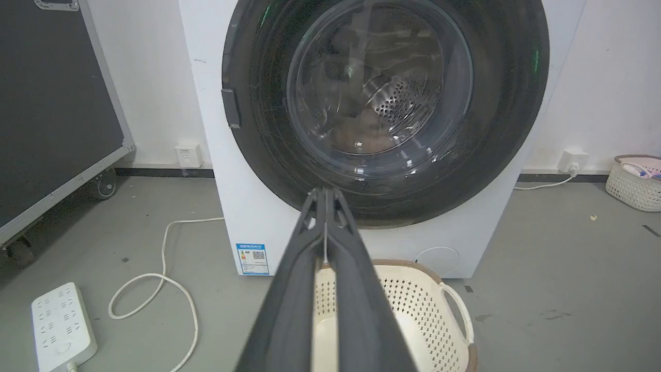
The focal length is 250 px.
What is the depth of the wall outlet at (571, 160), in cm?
102.9
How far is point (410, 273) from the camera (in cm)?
54.5
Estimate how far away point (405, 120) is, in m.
0.48
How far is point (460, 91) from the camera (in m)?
0.42
